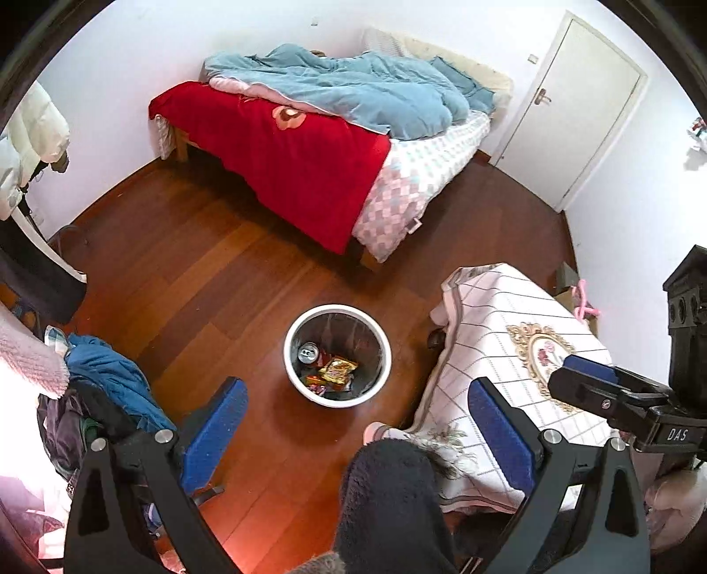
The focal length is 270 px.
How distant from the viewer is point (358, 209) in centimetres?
83.4

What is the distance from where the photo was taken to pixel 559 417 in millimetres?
444

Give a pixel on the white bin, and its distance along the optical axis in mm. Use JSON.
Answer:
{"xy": [338, 356], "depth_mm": 819}

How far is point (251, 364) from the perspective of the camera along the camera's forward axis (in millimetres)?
795

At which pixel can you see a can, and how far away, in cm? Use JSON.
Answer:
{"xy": [308, 352], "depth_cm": 68.9}

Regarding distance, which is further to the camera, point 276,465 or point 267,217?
point 267,217

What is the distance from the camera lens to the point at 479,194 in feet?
5.748

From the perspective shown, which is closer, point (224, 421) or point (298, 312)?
point (224, 421)

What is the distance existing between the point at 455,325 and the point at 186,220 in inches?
46.62

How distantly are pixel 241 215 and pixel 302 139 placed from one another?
50.1 centimetres

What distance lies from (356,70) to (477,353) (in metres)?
1.610

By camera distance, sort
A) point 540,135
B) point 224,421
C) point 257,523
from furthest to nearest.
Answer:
point 540,135
point 257,523
point 224,421

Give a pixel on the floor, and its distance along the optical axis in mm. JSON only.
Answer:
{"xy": [199, 283], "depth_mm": 891}

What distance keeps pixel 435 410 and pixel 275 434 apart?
46.9 cm

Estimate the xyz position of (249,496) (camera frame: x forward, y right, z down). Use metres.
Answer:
(0.579, -0.304, 0.560)

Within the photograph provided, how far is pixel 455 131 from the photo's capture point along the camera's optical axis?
1107 millimetres

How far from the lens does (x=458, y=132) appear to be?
3.679 ft

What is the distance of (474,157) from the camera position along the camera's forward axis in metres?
2.187

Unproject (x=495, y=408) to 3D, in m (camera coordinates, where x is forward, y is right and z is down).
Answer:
(0.087, 0.053, 0.041)

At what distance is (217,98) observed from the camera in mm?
823
